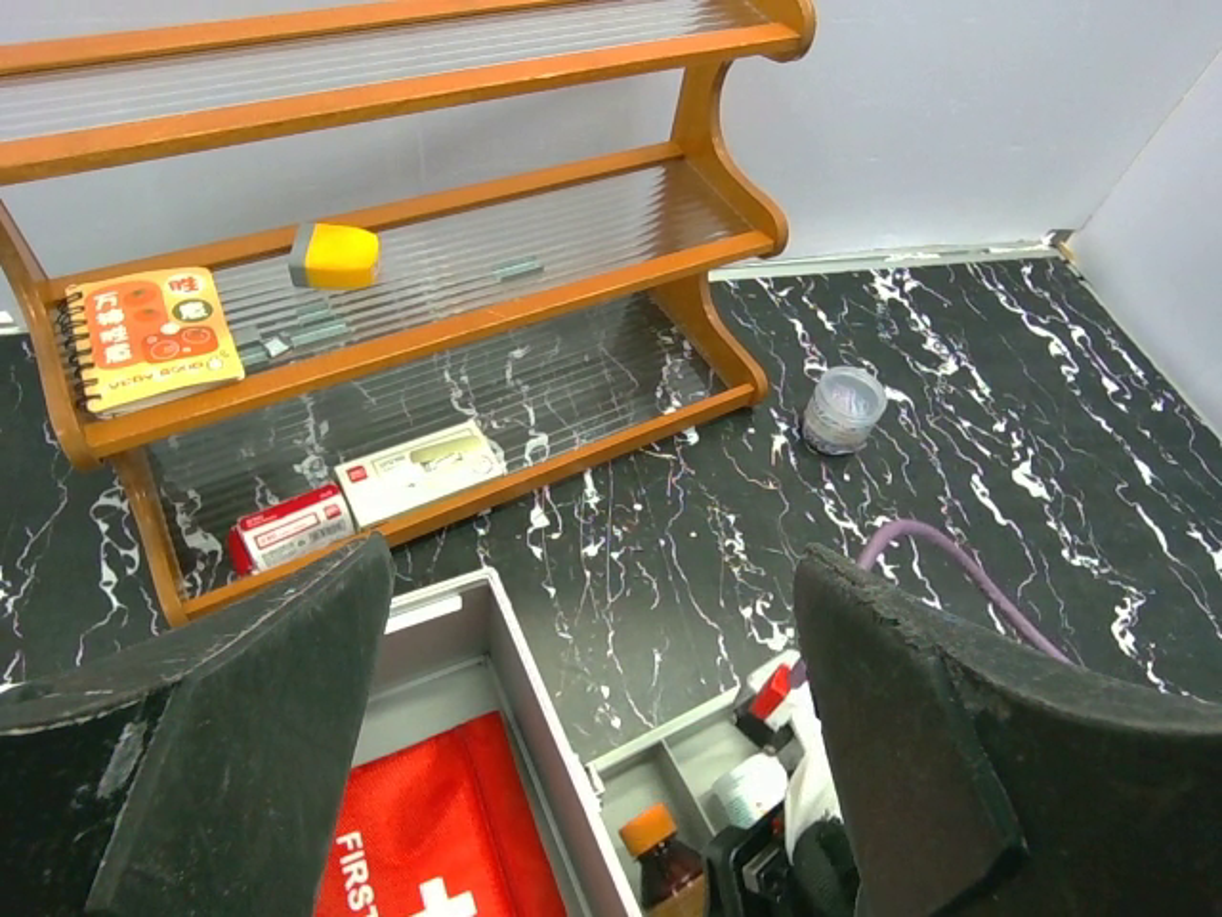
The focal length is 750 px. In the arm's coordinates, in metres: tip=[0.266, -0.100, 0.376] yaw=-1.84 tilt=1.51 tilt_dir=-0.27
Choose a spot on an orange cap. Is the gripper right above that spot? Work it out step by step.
Orange cap: pixel (652, 826)
Spot straight below the gripper: (511, 853)
Gap right in the picture ≈ 0.079 m
Gap up in the picture ≈ 0.017 m
Picture right, in the arm's axes = (cos(yaw), sin(yaw)) = (cos(-1.84), sin(-1.84)) = (-0.266, -0.964)
Picture up, in the arm's axes = (-sin(yaw), cos(yaw)) = (0.964, -0.266)
Move = gap right × picture right + gap up × picture up = 0.079 × (-0.266, -0.964) + 0.017 × (0.964, -0.266) = (-0.005, -0.081) m
Target = tip + move = (0.266, -0.100) + (-0.005, -0.081) = (0.261, -0.181) m
Length of the move = √((-0.005)² + (-0.081)²) = 0.081 m
Lined up (within 0.02 m)? 0.081 ≥ 0.02, so no
